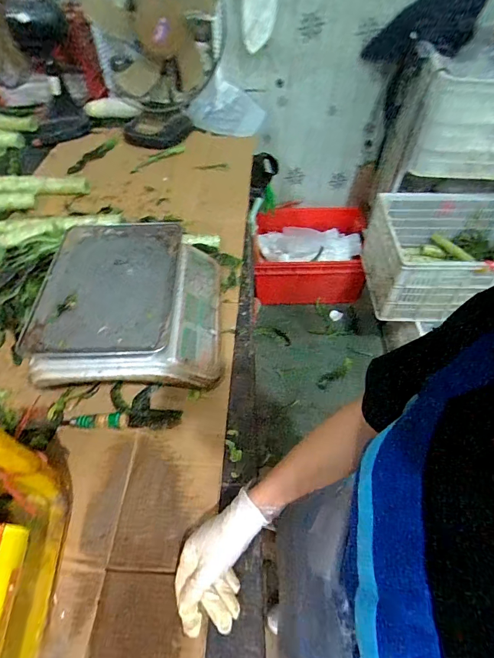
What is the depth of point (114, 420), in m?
0.624
